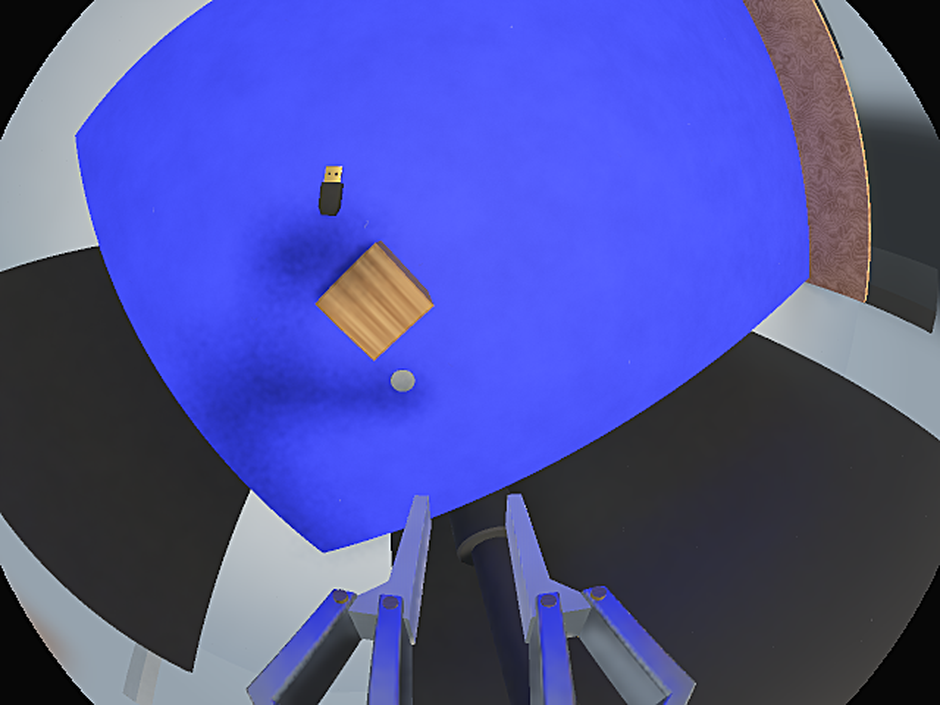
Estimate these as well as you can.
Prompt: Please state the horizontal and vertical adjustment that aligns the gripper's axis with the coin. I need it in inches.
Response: left 2.0, up 0.9

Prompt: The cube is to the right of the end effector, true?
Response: nope

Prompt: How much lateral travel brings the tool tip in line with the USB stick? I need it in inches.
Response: left 3.7

